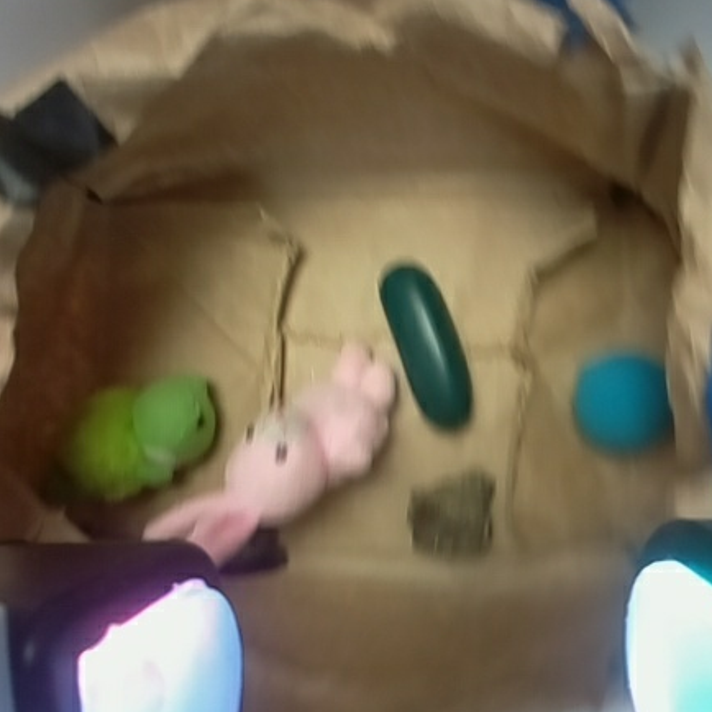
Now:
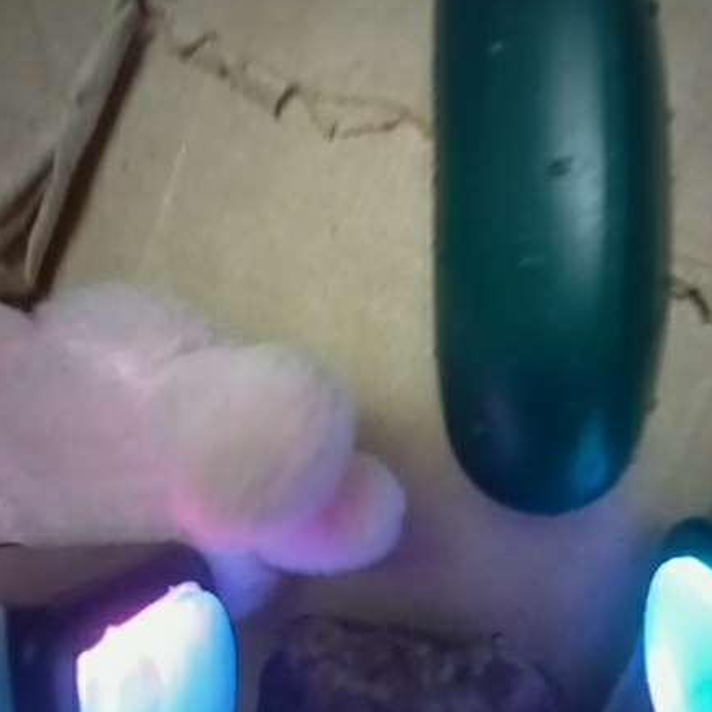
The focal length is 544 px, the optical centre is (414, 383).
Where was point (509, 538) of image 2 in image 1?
[459, 442]
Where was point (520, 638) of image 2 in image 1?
[475, 470]
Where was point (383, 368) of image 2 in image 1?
[401, 408]
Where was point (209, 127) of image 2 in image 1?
[315, 357]
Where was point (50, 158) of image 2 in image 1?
[267, 386]
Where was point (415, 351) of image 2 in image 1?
[409, 399]
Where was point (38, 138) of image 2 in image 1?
[259, 381]
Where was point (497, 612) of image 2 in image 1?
[465, 465]
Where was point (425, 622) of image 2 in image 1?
[446, 478]
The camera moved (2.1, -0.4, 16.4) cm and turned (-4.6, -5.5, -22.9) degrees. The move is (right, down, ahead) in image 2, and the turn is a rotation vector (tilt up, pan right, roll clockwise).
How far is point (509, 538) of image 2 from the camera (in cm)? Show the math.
In image 1: (459, 442)
Lens distortion: small
With the camera's turn undone = (459, 442) rotated by (4.6, 5.5, 22.9) degrees = (492, 423)
Disparity in y = 423 - 538 = -115 px
Pixels from centre = 423 - 383 = 40 px
Depth = (focal length × move down - pixels from centre × move ahead) / disparity = (544 × (-0.4) - 40 × 16.4) / (-115) = (-217.6 - 656) / (-115) = -873.6 / (-115) = 7.6 cm
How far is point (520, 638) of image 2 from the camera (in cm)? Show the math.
In image 1: (475, 470)
Lens distortion: small
With the camera's turn undone = (475, 470) rotated by (4.6, 5.5, 22.9) degrees = (496, 455)
Disparity in y = 455 - 638 = -183 px
Pixels from centre = 455 - 383 = 72 px
Depth = (focal length × move down - pixels from centre × move ahead) / disparity = (544 × (-0.4) - 72 × 16.4) / (-183) = (-217.6 - 1180.8) / (-183) = -1398.4 / (-183) = 7.6 cm
